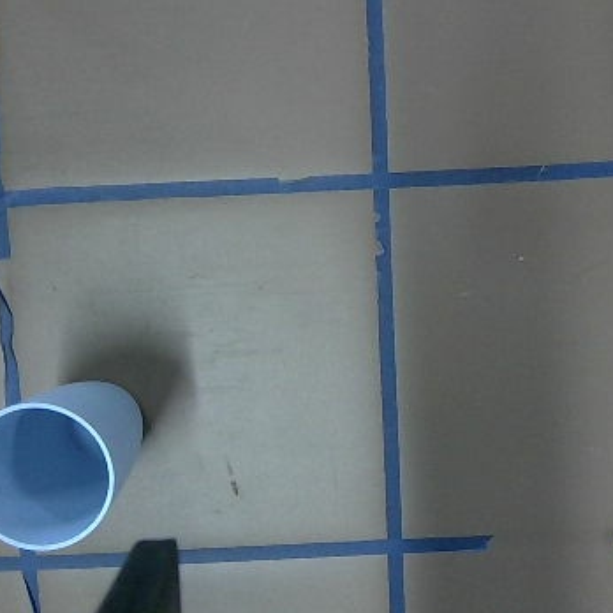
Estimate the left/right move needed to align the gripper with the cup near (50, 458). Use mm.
The lateral move that lines the hand up with the cup near (50, 458) is 206 millimetres left.
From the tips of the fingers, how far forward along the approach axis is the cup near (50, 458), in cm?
The axial distance from the jaws to the cup near (50, 458) is 33.6 centimetres.
